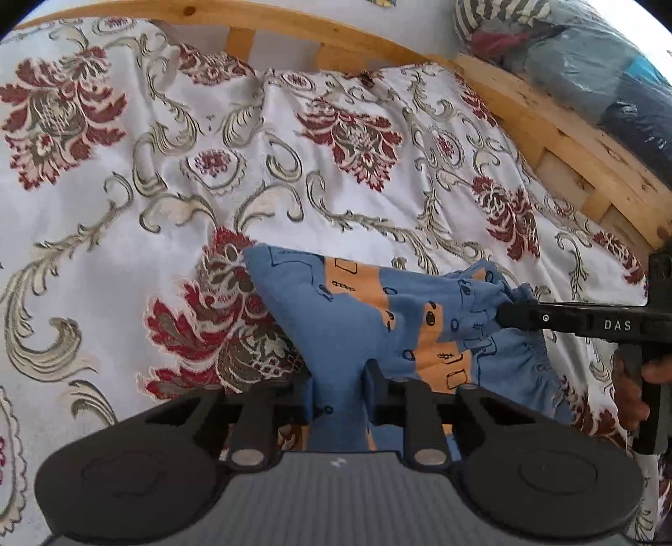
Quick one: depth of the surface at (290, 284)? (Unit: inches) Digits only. 6.5
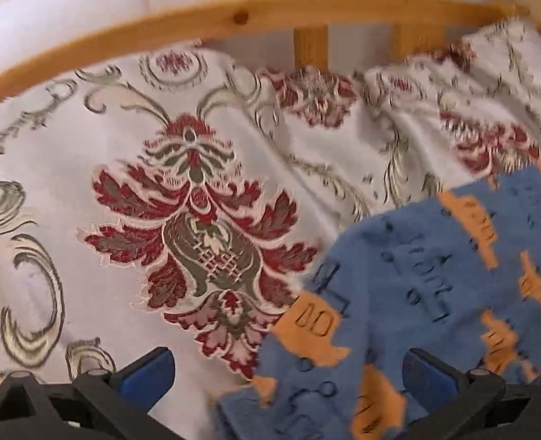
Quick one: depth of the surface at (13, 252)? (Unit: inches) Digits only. 6.2
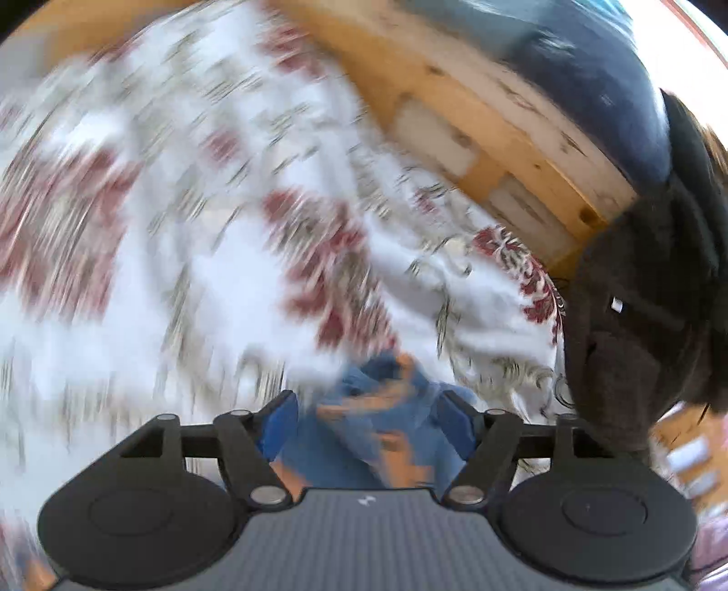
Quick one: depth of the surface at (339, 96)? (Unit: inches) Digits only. 15.2
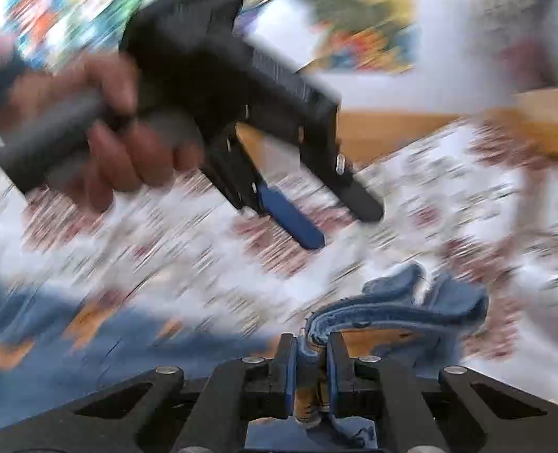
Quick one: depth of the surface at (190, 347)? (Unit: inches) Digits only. 11.3
